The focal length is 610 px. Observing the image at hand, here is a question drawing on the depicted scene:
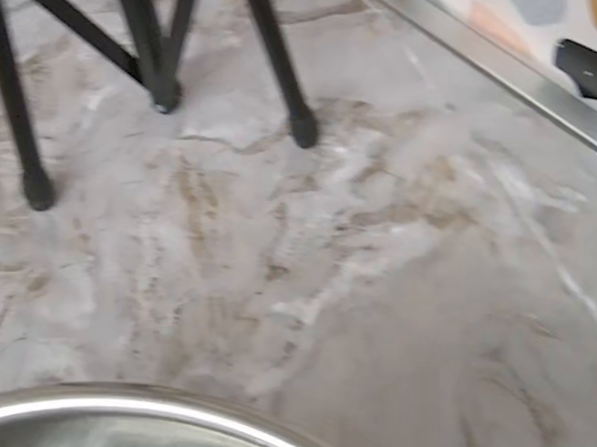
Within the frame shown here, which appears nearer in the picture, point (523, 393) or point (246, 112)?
point (523, 393)

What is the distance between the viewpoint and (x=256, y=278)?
1.159ft

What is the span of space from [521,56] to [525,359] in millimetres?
207

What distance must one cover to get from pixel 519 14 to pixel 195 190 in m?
0.243

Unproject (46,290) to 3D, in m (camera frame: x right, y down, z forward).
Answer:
(-0.148, 0.038, 0.352)

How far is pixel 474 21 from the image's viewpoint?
0.455m

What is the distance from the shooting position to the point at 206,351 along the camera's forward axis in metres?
0.334

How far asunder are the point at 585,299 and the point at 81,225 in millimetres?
295

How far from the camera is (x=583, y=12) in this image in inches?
15.42

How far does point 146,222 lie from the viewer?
1.218 ft

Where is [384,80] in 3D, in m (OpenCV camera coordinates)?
(0.056, -0.086, 0.416)

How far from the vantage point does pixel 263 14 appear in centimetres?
31.5

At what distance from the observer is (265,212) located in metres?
0.373

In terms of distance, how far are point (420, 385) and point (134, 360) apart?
156 mm

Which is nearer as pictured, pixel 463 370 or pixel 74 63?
pixel 463 370

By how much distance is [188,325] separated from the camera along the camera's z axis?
1.118 ft

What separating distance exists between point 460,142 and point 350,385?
16.2cm

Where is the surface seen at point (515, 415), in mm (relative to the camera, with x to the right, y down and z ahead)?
(112, 94, 315)

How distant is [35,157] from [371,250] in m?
0.198

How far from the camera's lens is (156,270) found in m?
0.357
